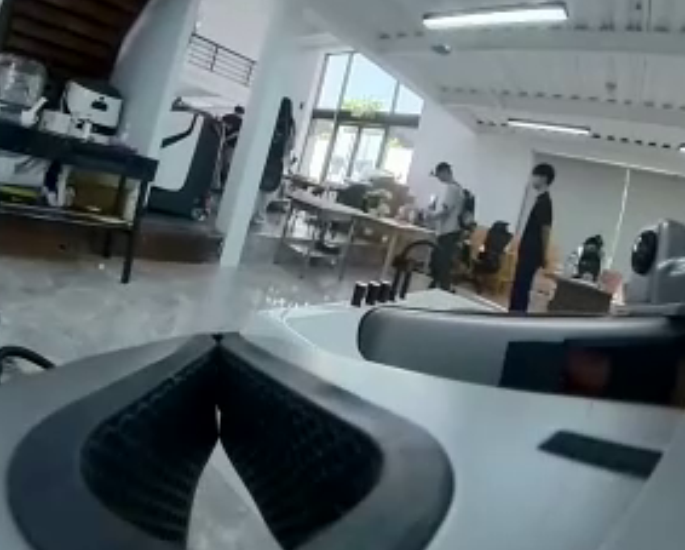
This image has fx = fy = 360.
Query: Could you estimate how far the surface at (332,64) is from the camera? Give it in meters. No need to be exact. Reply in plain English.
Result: It's roughly 5.1 m from the lens.
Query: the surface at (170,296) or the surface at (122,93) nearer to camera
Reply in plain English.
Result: The surface at (170,296) is in front.
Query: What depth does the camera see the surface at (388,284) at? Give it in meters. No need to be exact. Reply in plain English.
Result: About 1.6 m.
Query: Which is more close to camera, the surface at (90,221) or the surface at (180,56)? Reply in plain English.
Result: The surface at (90,221) is in front.
